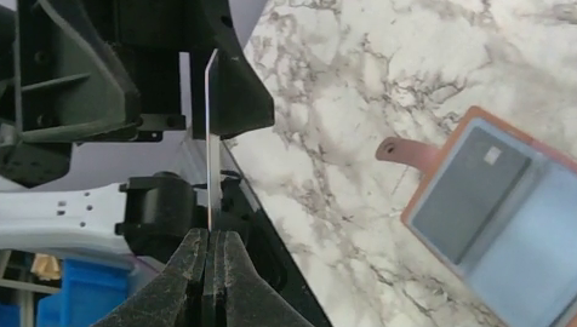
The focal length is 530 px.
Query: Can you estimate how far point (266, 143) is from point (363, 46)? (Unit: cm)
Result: Looks like 17.3 cm.
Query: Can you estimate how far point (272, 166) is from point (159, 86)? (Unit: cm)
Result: Looks like 32.8 cm.
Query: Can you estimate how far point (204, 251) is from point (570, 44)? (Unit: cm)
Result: Looks like 32.2 cm.
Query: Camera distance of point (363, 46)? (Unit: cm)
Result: The camera is 53.2 cm from point (363, 46).
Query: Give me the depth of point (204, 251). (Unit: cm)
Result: Maybe 12.1 cm.
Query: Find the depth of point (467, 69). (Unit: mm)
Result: 417 mm, roughly.
